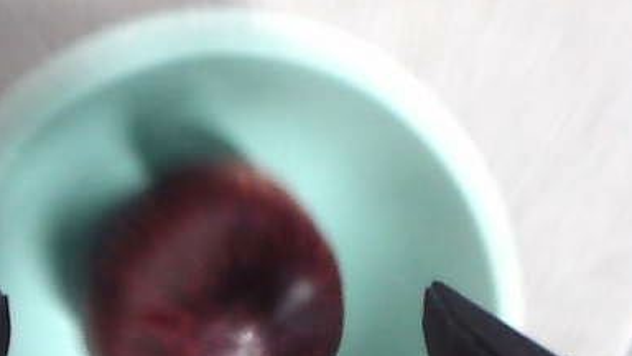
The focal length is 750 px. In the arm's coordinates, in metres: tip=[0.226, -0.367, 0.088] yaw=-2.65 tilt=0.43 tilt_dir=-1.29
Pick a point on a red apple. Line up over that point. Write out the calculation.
Red apple: pixel (216, 300)
Where the gripper would land: (216, 291)
Error right in the image ~ 0.000 m
Error up in the image ~ -0.002 m
Image right, in the arm's axes = (cos(yaw), sin(yaw)) = (cos(-2.65), sin(-2.65)) = (-0.882, -0.472)
Image up, in the arm's axes = (-sin(yaw), cos(yaw)) = (0.472, -0.882)
Move = error right * image right + error up * image up = 0.000 * (-0.882, -0.472) + (-0.002) * (0.472, -0.882) = (-0.001, 0.002) m
Goal = tip + move = (0.226, -0.367) + (-0.001, 0.002) = (0.225, -0.365) m
Length of the move = sqrt((-0.001)**2 + 0.002**2) = 0.002 m
Lined up before the move (within 0.02 m)? 0.002 < 0.02, so yes
